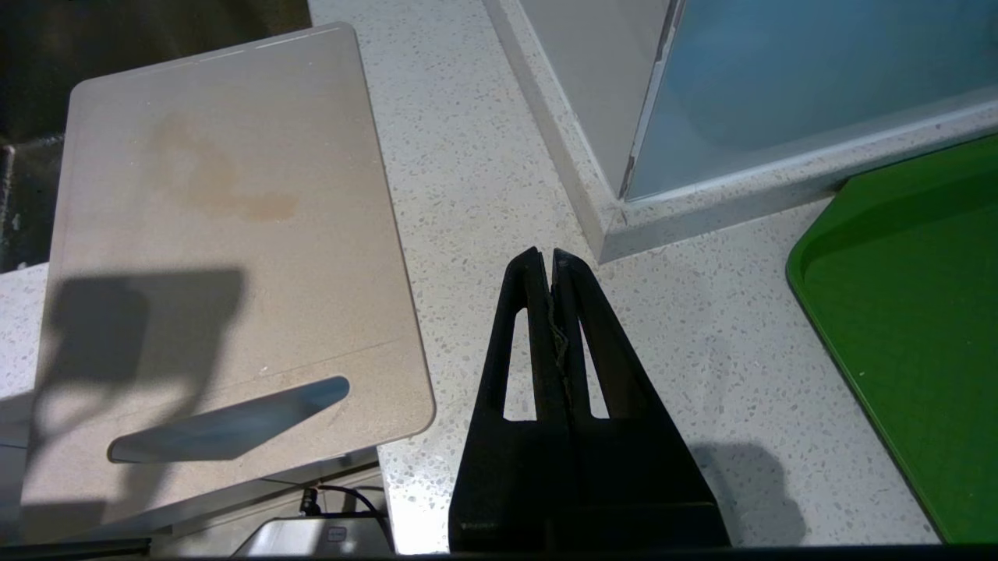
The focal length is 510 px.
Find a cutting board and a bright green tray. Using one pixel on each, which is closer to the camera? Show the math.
Cutting board: pixel (227, 234), depth: about 40.0 cm
Bright green tray: pixel (911, 327), depth: about 33.9 cm
Compare the depths: 33.9 < 40.0
Closer: bright green tray
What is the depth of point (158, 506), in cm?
31.8
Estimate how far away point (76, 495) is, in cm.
32.4
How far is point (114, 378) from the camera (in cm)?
35.5
